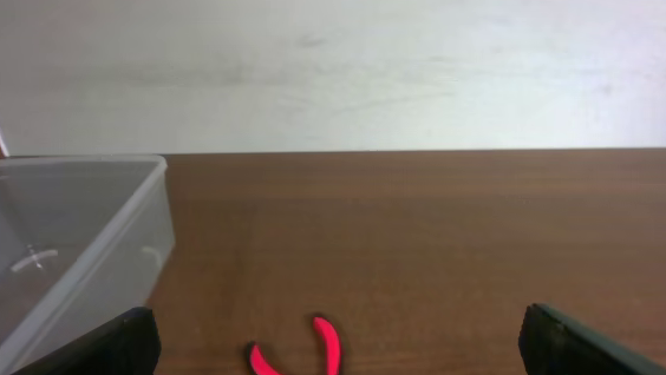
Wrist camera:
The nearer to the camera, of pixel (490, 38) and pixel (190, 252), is pixel (190, 252).
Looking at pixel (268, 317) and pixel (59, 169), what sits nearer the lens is pixel (268, 317).
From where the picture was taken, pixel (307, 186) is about 52.7 centimeters away.
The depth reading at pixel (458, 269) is 37.2 centimeters.
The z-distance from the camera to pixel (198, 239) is 42.5 centimeters.
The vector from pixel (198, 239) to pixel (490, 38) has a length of 48.0 centimeters.
